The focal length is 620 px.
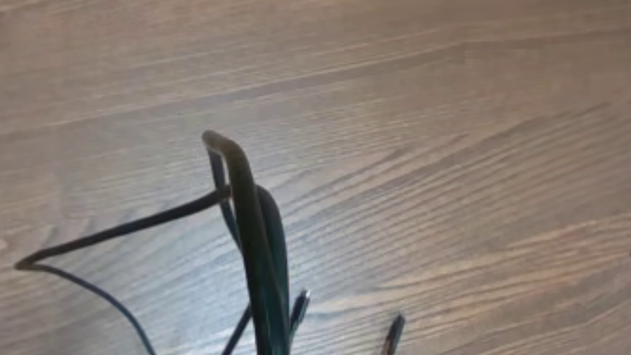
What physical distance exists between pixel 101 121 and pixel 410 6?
355 mm

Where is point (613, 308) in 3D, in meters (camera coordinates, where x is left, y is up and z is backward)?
(-0.293, -0.130, -0.616)

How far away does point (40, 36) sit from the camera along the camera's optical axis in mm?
548

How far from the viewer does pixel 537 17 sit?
726mm

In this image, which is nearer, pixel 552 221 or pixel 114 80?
pixel 114 80

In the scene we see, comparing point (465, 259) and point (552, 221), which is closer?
point (465, 259)

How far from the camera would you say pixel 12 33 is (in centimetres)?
54.1

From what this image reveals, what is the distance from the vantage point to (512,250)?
1.991ft

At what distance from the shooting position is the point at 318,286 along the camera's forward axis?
1.769ft

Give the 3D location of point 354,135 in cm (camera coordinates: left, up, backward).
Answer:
(-3.7, 4.1, -60.4)

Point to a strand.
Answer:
[252, 225]

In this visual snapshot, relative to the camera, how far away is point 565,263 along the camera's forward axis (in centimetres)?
61.9

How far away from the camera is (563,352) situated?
0.584m

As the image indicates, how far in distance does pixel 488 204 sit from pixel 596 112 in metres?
0.191

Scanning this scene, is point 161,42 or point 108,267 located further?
point 161,42

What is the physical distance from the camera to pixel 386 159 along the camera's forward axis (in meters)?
0.603

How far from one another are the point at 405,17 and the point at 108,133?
338mm

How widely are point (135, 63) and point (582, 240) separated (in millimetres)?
476
